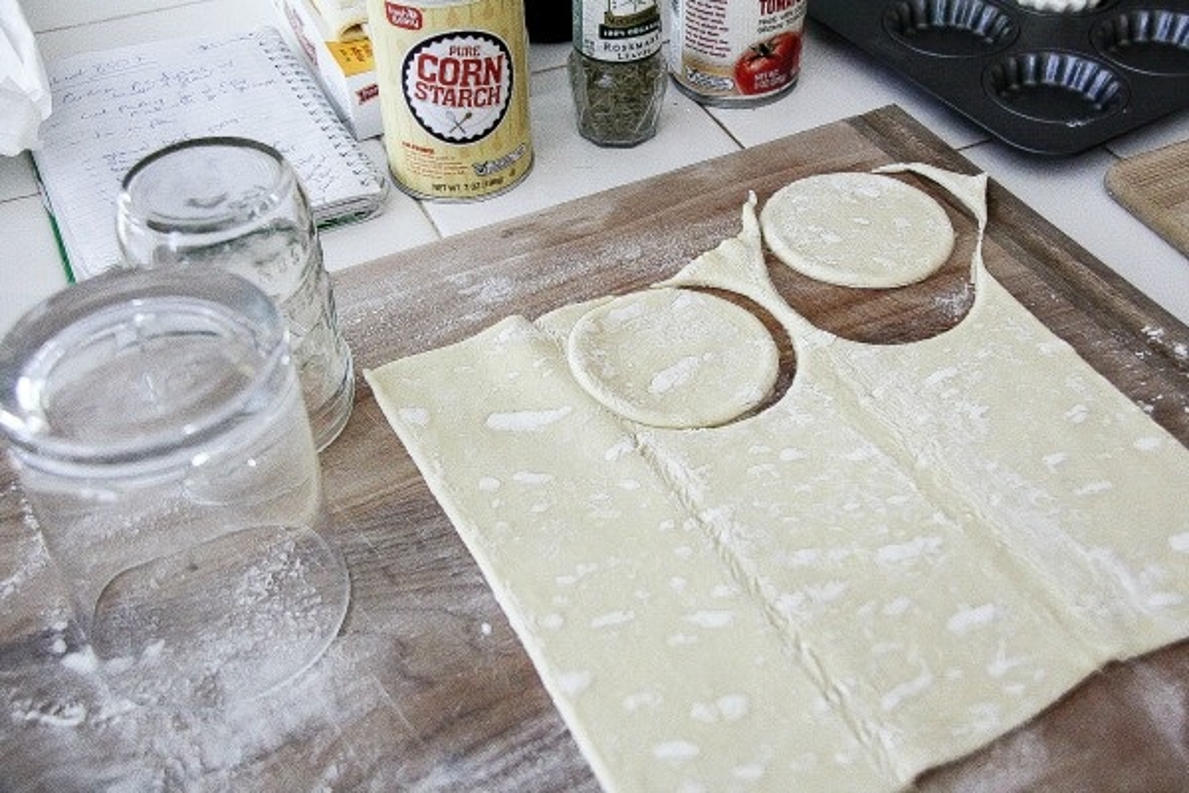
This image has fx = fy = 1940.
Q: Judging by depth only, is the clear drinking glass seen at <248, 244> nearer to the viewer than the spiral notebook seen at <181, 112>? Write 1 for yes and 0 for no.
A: 1
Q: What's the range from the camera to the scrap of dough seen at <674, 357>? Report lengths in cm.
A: Around 82.1 centimetres
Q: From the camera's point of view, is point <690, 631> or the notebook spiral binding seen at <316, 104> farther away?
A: The notebook spiral binding seen at <316, 104>
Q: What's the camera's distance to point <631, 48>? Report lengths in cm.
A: Around 91.5 centimetres
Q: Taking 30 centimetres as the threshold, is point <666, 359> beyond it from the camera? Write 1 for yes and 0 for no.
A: 1
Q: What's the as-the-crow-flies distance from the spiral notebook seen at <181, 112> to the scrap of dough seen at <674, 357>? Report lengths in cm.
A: Around 31.9 centimetres
